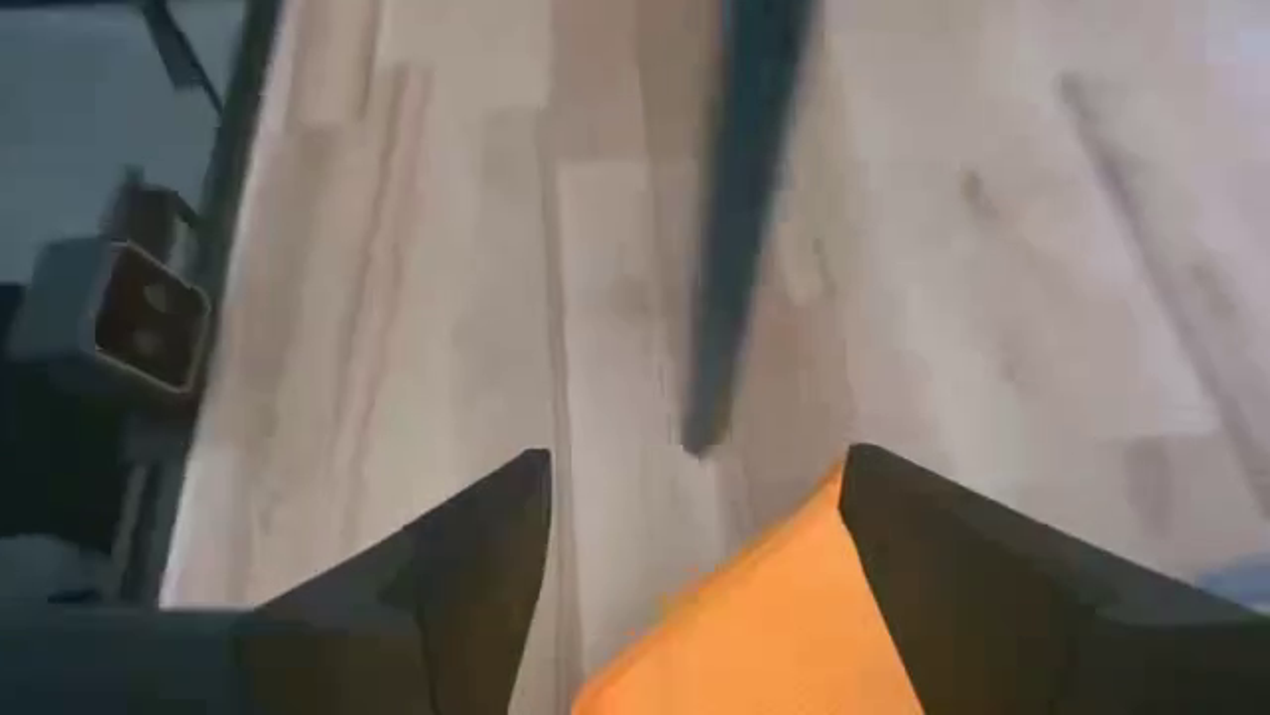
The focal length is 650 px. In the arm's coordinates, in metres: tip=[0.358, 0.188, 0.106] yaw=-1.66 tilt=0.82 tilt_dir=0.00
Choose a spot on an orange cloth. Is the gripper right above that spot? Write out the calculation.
Orange cloth: at (764, 626)
Spot straight below the gripper: (703, 568)
Offset right in the picture ~ 0.017 m
Offset up in the picture ~ -0.019 m
Picture right, in the arm's axes = (cos(yaw), sin(yaw)) = (cos(-1.66), sin(-1.66)) = (-0.089, -0.996)
Picture up, in the arm's axes = (-sin(yaw), cos(yaw)) = (0.996, -0.089)
Move = offset right * picture right + offset up * picture up = 0.017 * (-0.089, -0.996) + (-0.019) * (0.996, -0.089) = (-0.020, -0.015) m
New position = tip + move = (0.358, 0.188) + (-0.020, -0.015) = (0.338, 0.173) m
Length of the move = sqrt((-0.020)**2 + (-0.015)**2) = 0.025 m
Lined up (within 0.02 m)? 0.025 >= 0.02, so no
